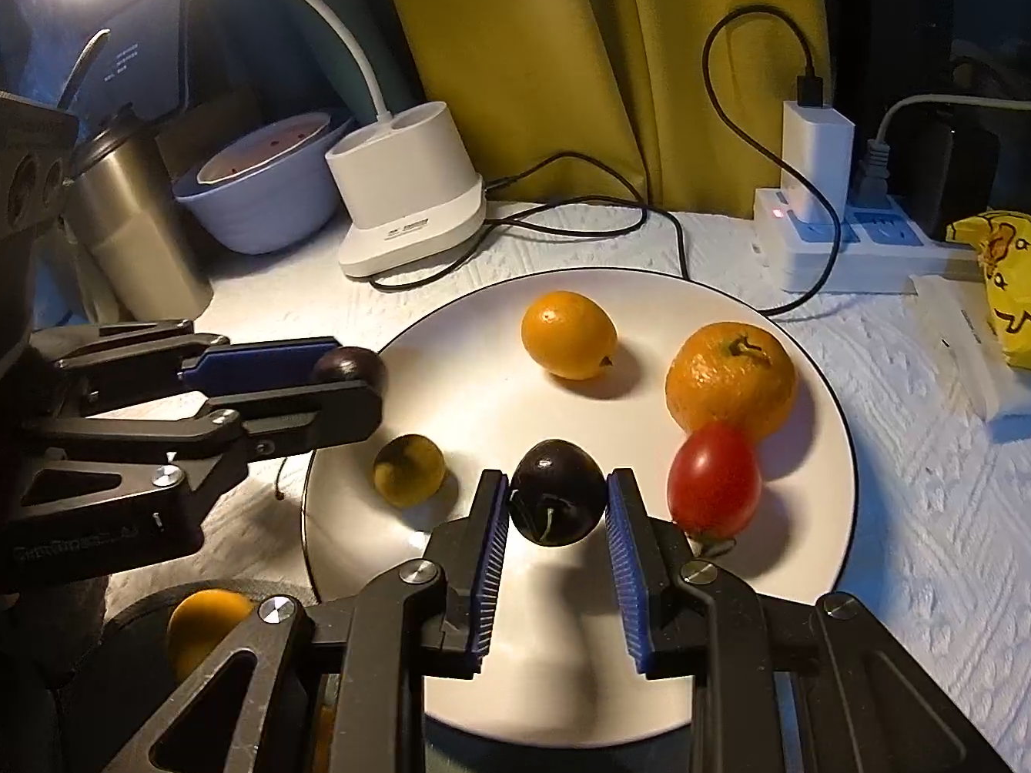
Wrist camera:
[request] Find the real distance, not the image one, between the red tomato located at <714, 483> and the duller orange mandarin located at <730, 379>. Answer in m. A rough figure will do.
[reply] 0.03 meters
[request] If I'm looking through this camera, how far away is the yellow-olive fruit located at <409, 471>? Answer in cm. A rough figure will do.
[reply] 15 centimeters
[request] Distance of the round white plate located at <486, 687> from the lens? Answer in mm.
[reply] 104 millimeters
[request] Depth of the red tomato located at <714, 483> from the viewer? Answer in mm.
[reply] 118 millimeters
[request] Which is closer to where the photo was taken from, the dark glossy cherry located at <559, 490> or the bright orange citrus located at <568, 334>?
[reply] the dark glossy cherry
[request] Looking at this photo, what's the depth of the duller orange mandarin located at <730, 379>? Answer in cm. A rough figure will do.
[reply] 14 centimeters
